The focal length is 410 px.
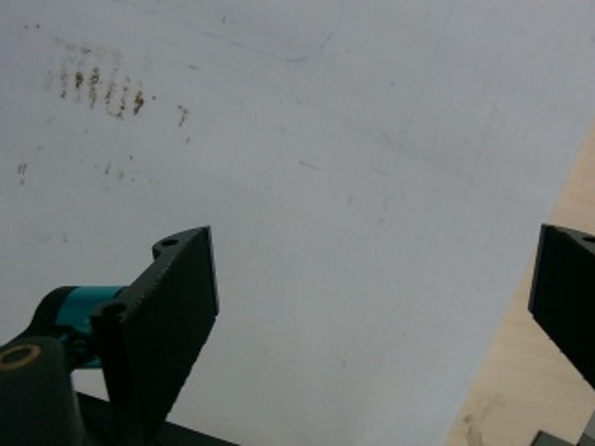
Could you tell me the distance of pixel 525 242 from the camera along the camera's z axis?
0.293 m

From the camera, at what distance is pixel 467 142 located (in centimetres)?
28.5

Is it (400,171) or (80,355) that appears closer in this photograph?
(80,355)

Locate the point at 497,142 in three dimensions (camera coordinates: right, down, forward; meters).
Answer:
(0.146, -0.059, 0.283)

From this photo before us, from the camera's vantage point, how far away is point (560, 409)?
1.089ft

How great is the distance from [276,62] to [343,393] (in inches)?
10.27

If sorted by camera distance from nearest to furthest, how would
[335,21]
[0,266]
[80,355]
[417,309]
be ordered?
[80,355] → [335,21] → [417,309] → [0,266]

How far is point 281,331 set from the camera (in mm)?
322

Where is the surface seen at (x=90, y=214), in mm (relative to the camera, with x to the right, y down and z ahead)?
(-157, -6, 320)

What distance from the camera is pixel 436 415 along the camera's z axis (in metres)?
0.323

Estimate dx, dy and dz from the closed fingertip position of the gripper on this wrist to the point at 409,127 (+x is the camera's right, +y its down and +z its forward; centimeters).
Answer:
(6.4, -7.6, 17.6)

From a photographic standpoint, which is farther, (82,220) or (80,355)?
(82,220)

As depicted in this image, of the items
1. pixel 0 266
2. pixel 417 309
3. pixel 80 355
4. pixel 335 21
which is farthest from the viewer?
pixel 0 266

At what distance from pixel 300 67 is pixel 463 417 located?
0.319 metres

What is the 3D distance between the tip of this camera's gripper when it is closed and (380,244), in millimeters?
197

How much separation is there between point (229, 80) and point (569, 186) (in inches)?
10.75

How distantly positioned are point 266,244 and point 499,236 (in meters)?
0.176

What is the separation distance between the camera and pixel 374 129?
29.0 cm

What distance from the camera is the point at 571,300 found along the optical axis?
88mm

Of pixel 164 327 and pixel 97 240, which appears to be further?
pixel 97 240

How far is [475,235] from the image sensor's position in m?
0.295

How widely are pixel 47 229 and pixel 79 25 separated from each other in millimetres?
153

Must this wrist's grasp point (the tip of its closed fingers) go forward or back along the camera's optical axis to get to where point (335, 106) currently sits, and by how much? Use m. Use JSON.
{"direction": "forward", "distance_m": 0.179}

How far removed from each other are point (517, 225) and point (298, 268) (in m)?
0.169

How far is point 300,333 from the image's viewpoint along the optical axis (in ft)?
1.052

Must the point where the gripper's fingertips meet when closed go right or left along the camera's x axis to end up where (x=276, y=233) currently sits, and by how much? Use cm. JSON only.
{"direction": "left", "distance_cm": 3.4}

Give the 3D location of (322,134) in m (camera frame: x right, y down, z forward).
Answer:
(0.019, -0.064, 0.294)
